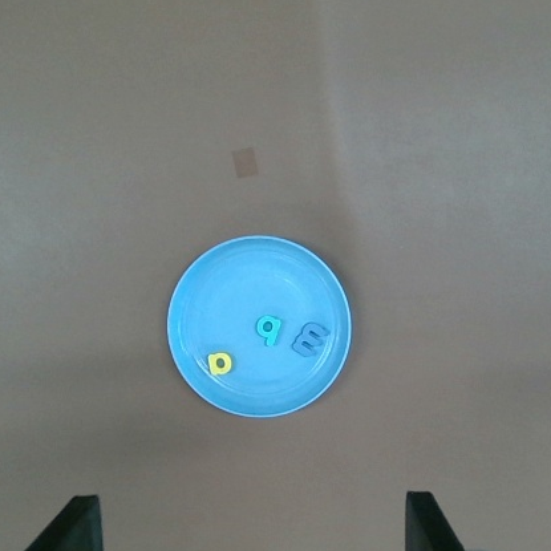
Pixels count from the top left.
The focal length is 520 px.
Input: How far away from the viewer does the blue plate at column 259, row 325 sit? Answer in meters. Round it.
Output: 0.57 m.
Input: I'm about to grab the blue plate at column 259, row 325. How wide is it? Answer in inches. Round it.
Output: 8 in.
